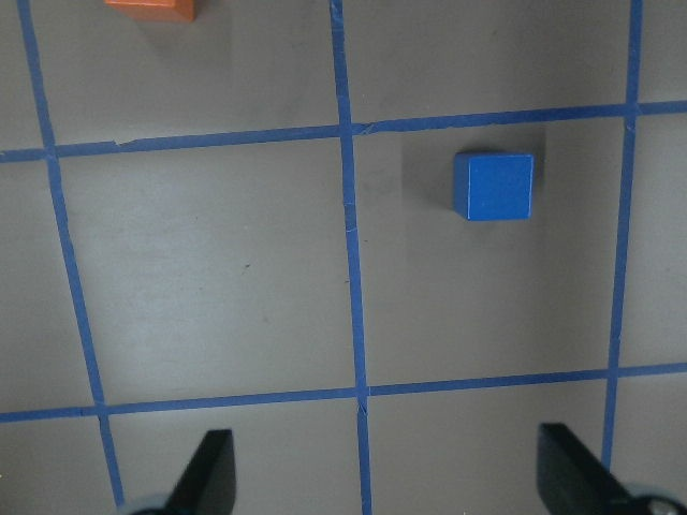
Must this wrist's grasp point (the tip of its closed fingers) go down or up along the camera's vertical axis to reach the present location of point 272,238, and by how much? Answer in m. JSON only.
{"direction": "up", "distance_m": 0.074}

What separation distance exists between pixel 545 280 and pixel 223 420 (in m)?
0.325

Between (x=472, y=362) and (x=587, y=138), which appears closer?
(x=587, y=138)

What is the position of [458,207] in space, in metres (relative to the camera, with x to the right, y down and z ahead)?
(0.092, -0.041, 0.408)

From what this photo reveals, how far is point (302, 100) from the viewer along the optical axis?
16.00 inches

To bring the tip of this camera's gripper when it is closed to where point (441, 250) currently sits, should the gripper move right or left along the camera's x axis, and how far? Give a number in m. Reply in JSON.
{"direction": "right", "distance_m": 0.073}

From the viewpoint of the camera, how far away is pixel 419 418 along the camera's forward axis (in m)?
0.478

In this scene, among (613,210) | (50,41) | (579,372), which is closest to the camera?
(50,41)

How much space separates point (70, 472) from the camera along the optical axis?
0.485m

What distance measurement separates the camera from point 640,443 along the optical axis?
490 millimetres

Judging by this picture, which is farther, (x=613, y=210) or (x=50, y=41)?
(x=613, y=210)

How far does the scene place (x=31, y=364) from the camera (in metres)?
0.457

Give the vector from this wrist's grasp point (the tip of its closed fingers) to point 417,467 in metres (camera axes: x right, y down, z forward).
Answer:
(0.058, 0.149, 0.331)

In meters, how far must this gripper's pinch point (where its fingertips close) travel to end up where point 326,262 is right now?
0.286

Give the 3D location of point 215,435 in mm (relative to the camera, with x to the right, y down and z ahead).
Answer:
(-37, 50, 140)

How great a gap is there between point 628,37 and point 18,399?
0.621 meters

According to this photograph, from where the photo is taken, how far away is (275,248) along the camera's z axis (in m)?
0.435

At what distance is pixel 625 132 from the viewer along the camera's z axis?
1.368ft

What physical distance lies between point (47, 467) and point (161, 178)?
1.015ft

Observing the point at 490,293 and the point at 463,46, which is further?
the point at 490,293

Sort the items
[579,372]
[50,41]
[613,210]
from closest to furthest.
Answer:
[50,41]
[613,210]
[579,372]

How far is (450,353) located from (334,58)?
277 mm

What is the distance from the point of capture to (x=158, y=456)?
1.583 ft

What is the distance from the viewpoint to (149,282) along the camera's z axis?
44.1cm

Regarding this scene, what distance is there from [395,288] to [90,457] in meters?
0.338

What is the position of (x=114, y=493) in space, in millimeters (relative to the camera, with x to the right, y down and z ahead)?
(-229, 233, 492)

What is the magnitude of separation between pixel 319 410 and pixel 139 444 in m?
0.177
